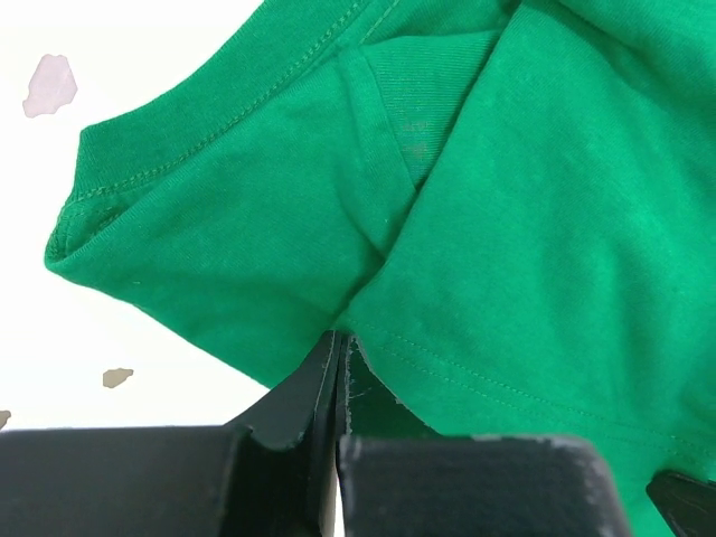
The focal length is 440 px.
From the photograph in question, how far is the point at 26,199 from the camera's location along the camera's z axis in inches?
5.26

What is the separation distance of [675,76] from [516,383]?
0.112 meters

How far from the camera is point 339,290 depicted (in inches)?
5.85

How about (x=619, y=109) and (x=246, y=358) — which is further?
(x=246, y=358)

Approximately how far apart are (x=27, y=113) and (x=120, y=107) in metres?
0.026

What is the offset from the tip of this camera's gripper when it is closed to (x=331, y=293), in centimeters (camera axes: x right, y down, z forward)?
(-0.3, -1.7, 0.1)

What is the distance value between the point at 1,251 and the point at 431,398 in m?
0.156

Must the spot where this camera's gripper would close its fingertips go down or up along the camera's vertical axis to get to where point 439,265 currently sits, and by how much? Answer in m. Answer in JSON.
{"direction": "up", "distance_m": 0.027}

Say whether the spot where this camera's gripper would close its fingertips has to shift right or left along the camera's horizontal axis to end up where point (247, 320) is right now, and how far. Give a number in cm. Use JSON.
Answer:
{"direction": "left", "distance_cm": 3.3}

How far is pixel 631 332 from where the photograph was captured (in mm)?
162

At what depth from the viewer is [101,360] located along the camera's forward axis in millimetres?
156

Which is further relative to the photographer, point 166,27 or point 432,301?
point 432,301

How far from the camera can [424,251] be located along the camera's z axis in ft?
0.472

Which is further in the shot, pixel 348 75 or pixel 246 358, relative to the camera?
pixel 246 358

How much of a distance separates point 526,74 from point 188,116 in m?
0.100

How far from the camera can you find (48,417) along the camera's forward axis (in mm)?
162

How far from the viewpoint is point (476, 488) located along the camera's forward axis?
0.031 metres

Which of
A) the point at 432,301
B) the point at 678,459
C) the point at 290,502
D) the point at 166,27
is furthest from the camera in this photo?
the point at 678,459

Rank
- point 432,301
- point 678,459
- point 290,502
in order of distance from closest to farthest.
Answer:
point 290,502, point 432,301, point 678,459

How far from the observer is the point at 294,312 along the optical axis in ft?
0.498

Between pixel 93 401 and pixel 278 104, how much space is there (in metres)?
0.128

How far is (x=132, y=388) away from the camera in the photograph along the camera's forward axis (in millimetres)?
161

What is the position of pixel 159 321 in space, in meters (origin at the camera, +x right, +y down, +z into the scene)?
(-0.070, 0.017, 0.147)

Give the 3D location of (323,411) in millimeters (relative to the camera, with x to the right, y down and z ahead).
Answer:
(-8, 27, 84)

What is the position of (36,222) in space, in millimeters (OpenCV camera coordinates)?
(-104, -16, 136)

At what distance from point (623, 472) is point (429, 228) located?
149mm

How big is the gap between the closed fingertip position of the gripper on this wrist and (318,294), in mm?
18
